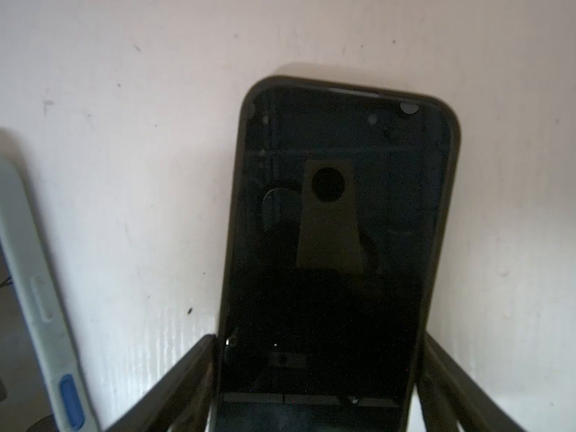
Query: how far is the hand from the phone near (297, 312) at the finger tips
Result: 1.8 cm
